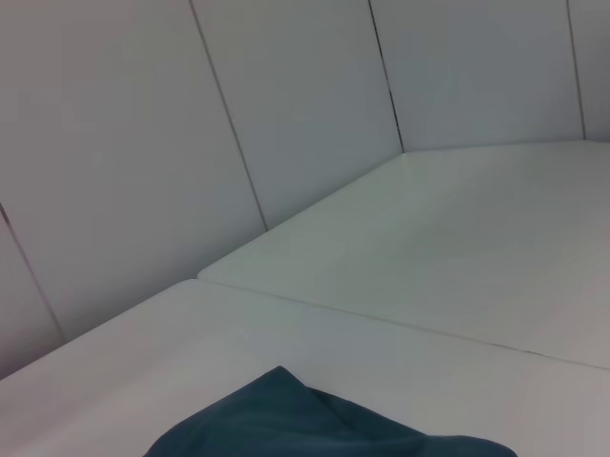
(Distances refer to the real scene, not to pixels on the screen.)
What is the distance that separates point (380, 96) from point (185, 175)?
1.593ft

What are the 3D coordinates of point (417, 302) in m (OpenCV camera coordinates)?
(0.122, 0.081, 0.656)

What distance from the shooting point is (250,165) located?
1085mm

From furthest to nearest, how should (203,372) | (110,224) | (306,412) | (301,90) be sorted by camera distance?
1. (301,90)
2. (110,224)
3. (203,372)
4. (306,412)

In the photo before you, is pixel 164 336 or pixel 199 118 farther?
pixel 199 118

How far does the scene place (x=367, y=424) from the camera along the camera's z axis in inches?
18.97

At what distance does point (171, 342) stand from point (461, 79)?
2.482 ft

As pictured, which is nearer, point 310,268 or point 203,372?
point 203,372

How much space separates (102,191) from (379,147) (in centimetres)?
60.4

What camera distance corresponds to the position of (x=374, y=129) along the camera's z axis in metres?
1.25

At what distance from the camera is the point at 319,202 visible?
1.16 meters

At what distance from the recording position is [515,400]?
0.46 meters

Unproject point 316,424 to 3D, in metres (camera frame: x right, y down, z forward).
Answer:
(0.005, 0.167, 0.503)

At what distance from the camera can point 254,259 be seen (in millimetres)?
959

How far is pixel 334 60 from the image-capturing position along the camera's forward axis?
3.851 ft

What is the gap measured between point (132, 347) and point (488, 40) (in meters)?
0.81

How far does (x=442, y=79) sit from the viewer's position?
3.833 ft

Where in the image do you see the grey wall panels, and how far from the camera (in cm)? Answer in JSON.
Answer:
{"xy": [287, 104], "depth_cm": 111.9}
